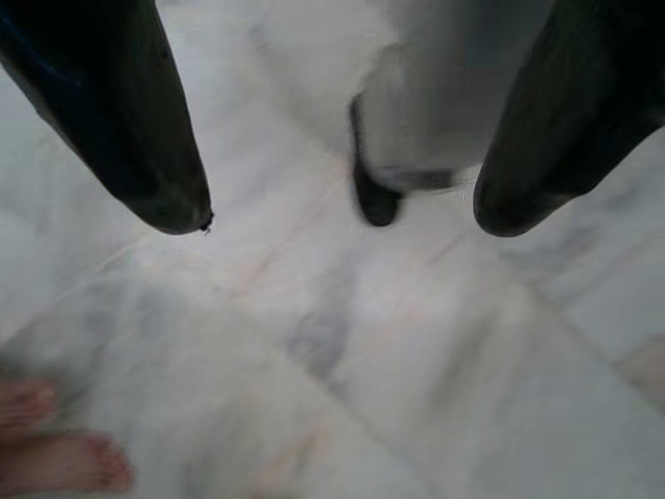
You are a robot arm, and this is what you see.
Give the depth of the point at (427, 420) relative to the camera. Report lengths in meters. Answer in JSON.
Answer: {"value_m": 0.609}
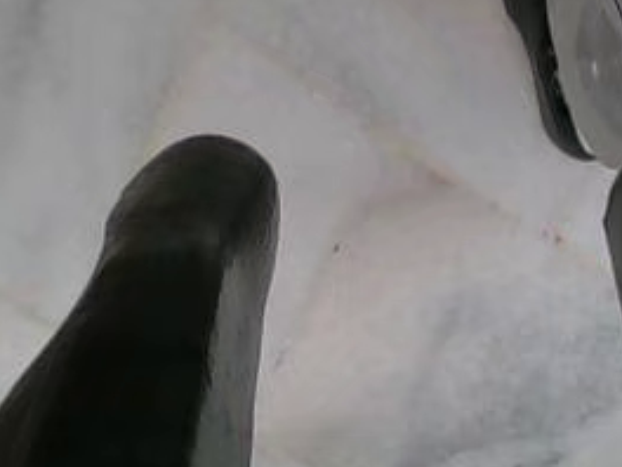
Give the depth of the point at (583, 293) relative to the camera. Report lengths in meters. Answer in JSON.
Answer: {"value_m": 0.610}
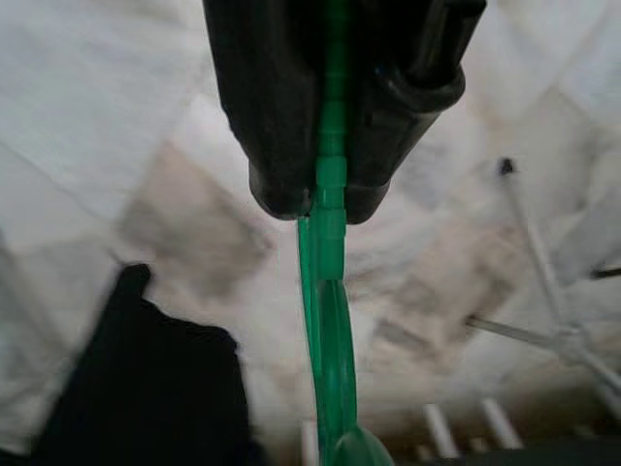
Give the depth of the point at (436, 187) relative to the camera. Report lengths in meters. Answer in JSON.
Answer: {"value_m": 0.818}
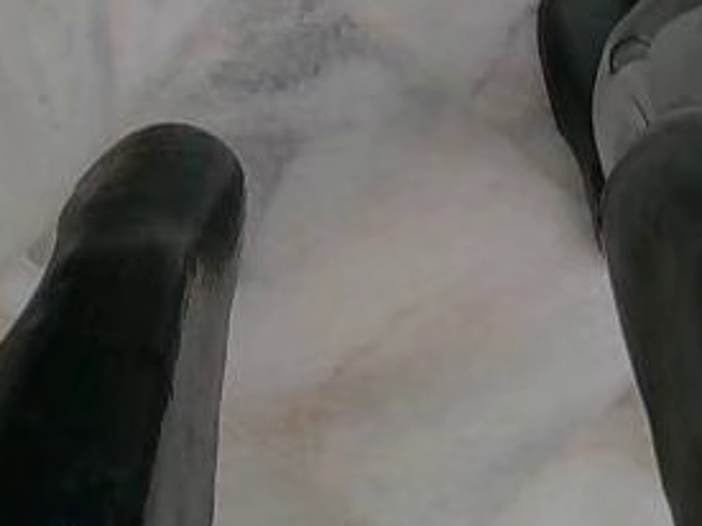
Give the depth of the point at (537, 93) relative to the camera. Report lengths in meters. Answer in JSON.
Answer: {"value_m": 0.588}
